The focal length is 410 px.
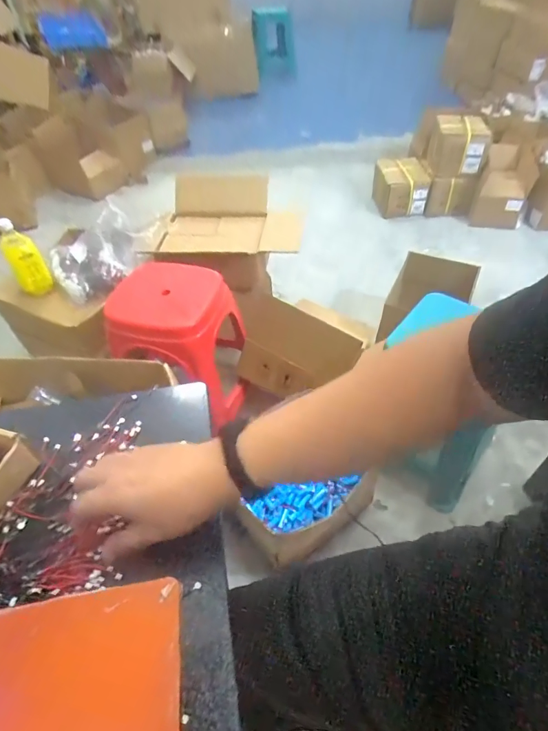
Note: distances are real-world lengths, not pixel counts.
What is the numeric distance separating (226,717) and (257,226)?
139.2 cm

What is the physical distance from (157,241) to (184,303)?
0.353 m

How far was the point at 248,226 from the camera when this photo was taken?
57.97 inches

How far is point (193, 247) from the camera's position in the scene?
146.9 cm

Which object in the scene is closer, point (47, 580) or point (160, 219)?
point (47, 580)

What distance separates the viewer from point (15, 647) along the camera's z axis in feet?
0.762

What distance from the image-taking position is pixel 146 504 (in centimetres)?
32.9

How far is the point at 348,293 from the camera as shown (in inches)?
65.92

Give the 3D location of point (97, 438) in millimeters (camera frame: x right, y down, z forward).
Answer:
(-195, 85, 473)

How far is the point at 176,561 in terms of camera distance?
1.205 feet

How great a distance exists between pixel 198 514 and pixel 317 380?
34.24 inches

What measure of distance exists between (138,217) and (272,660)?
5.787 ft

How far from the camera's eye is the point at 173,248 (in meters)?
1.456

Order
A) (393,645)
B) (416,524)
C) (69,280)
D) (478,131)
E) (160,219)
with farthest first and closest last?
(478,131) > (160,219) > (69,280) > (416,524) > (393,645)

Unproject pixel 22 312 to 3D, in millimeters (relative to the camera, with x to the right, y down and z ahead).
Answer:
(-691, -139, 1225)

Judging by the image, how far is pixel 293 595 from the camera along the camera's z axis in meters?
0.451

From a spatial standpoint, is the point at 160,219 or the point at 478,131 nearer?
the point at 160,219

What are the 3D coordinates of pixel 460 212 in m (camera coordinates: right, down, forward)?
(0.953, -0.769, 2.098)

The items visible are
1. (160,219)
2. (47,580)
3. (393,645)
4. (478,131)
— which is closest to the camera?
(47,580)

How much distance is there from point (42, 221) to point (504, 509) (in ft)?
7.595

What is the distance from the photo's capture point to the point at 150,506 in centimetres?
32.9

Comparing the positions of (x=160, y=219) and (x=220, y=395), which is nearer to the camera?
(x=220, y=395)

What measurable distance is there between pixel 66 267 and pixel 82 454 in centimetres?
95.7
